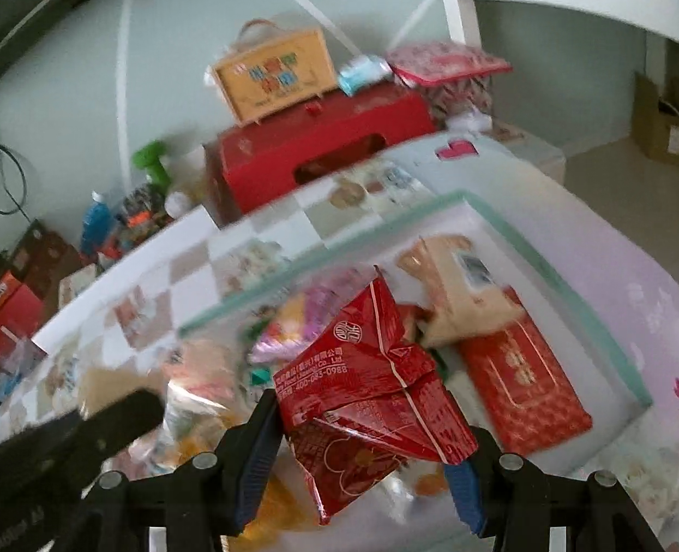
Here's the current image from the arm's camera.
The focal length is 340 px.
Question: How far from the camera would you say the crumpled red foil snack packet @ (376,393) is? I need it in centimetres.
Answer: 9.1

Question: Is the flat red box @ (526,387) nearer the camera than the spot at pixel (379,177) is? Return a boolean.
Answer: true

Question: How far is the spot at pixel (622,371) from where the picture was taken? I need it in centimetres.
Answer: 14.0

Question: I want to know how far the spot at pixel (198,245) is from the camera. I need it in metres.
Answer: 0.402

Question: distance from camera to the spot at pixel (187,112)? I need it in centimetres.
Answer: 57.5

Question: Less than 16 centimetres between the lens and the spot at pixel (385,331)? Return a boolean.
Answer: true

